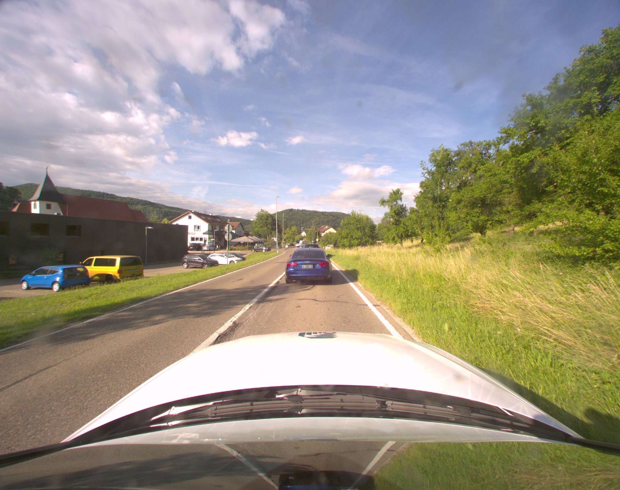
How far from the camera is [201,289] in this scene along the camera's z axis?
799 cm

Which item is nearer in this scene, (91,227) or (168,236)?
(91,227)

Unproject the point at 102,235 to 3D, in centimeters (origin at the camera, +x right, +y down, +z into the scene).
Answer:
(-2468, -93, 2703)

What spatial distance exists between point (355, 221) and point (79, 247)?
33.6 metres

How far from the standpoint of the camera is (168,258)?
118 ft

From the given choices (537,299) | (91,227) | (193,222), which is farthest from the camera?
(193,222)

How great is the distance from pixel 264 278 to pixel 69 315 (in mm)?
6171

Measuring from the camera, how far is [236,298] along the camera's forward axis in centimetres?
660

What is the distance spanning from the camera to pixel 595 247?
5053mm

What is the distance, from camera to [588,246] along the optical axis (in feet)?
18.8

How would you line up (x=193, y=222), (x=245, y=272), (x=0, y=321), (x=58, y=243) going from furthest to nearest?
(x=193, y=222), (x=58, y=243), (x=245, y=272), (x=0, y=321)

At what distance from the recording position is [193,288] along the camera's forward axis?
26.8 feet

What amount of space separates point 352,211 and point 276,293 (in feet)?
103

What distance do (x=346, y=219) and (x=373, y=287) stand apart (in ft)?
96.4

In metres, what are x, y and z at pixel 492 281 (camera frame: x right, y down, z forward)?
(4.05, 0.84, 5.28)

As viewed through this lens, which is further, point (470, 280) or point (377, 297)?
point (377, 297)

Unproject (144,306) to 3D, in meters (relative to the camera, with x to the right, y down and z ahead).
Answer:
(-4.26, 1.56, 5.81)

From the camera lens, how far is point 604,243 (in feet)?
16.1

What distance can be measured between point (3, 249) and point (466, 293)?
33307 millimetres

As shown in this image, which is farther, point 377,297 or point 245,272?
point 245,272

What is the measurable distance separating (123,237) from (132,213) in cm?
6187

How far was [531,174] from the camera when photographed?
36.4 feet

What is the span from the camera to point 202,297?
6.77 meters
